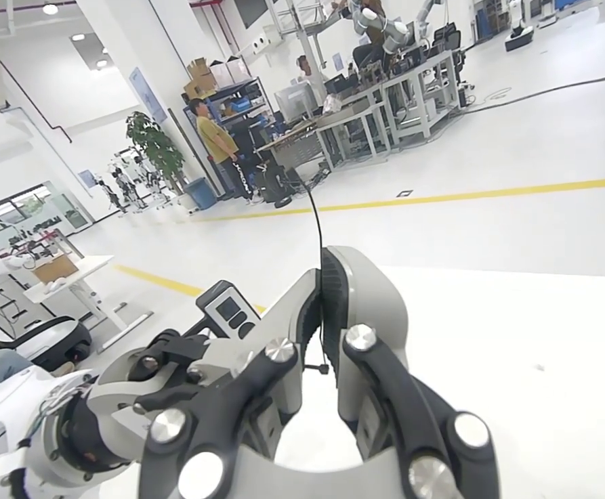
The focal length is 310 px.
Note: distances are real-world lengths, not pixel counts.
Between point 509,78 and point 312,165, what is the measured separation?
305.9 cm

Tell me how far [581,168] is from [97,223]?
766.9 centimetres

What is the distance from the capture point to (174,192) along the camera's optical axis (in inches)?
236.37

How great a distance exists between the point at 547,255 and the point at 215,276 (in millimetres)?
2480

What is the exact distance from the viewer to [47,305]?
292.6 cm

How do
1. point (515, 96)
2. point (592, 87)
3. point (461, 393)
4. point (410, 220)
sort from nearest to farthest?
point (461, 393) < point (410, 220) < point (592, 87) < point (515, 96)

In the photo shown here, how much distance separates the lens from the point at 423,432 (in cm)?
6.0

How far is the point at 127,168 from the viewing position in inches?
254.43

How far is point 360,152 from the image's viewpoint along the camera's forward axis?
14.144ft

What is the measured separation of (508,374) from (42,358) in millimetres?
2947

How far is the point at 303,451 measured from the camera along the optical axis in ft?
1.20

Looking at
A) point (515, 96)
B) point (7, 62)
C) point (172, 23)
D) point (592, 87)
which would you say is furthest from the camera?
point (7, 62)

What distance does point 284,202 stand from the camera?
12.964 feet

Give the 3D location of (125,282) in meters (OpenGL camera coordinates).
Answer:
(-2.179, -0.430, -3.854)

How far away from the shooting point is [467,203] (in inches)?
82.63

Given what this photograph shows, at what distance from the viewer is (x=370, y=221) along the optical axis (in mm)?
2527

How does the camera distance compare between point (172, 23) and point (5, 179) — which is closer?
point (172, 23)

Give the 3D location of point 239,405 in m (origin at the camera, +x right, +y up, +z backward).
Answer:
(-0.014, -0.037, -0.069)

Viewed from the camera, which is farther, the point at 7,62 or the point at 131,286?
the point at 7,62

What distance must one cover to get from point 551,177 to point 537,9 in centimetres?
512.1

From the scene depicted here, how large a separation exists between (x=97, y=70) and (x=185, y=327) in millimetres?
6377

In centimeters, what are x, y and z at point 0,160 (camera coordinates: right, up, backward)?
(-521.4, 151.9, -566.7)

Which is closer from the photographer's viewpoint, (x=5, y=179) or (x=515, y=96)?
(x=515, y=96)
